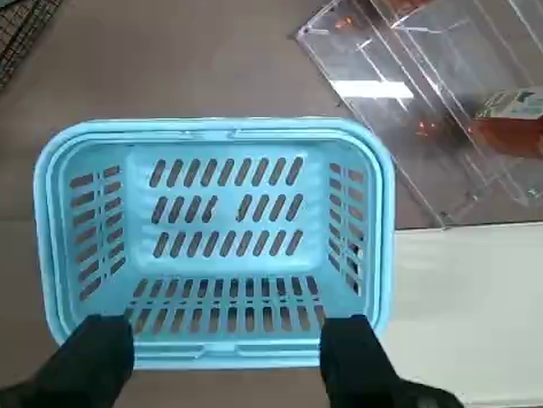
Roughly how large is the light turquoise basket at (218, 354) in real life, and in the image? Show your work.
Actual span ≈ 32.1 cm
Edge pixels: (37, 245), (393, 242)
Apparent span = √((393 − 37)² + (245 − 242)²) = 356 px
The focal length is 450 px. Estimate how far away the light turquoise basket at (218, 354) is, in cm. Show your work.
Distance from the camera = focal length × actual span ÷ apparent span = 450 × 32.1 ÷ 356 = 40.6 cm
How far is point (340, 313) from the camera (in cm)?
46.3
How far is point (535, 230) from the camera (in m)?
0.584
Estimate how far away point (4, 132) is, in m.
0.561
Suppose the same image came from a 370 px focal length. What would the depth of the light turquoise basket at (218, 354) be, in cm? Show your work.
Distance from the camera = focal length × actual span ÷ apparent span = 370 × 32.1 ÷ 356 = 33.4 cm
